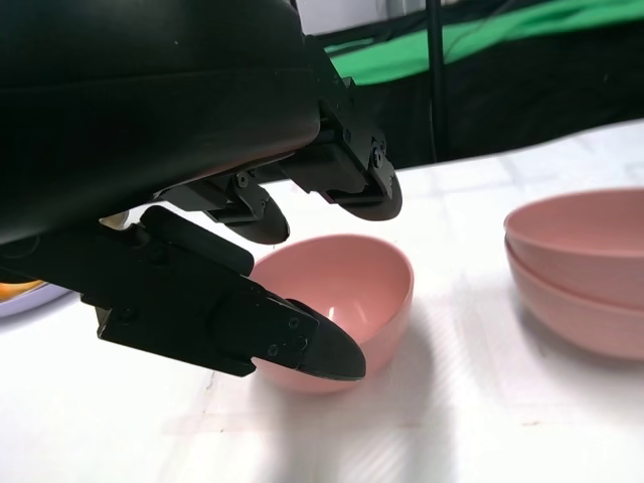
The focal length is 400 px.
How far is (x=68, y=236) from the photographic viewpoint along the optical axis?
0.245 feet

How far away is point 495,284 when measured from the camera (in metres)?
0.295

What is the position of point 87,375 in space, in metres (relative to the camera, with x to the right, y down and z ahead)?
(-0.184, 0.103, 0.303)

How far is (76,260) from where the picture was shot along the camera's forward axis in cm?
7.6

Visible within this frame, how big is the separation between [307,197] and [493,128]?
0.456m

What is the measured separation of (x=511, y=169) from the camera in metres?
0.447

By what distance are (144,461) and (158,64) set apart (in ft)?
0.794

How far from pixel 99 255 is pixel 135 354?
10.62 inches

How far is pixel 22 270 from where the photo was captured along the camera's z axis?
0.070 metres

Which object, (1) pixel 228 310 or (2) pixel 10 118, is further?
(1) pixel 228 310

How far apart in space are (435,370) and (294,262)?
0.370 feet

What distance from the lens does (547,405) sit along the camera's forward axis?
0.672ft

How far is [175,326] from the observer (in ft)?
0.299

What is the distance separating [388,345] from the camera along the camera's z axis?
20.4 centimetres

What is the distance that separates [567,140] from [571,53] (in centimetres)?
31.8

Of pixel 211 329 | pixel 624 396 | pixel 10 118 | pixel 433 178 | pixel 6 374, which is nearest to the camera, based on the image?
pixel 10 118

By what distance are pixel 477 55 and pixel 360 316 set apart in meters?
0.629

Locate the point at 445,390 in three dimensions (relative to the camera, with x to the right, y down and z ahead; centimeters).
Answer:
(6.7, 8.5, 22.5)

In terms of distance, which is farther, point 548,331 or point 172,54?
point 548,331

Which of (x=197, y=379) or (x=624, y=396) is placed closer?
(x=624, y=396)

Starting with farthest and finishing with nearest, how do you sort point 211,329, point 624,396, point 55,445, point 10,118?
1. point 55,445
2. point 624,396
3. point 211,329
4. point 10,118

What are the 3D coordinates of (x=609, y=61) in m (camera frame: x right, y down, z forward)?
(0.487, -0.311, 0.682)

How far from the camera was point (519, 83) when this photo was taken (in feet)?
2.356
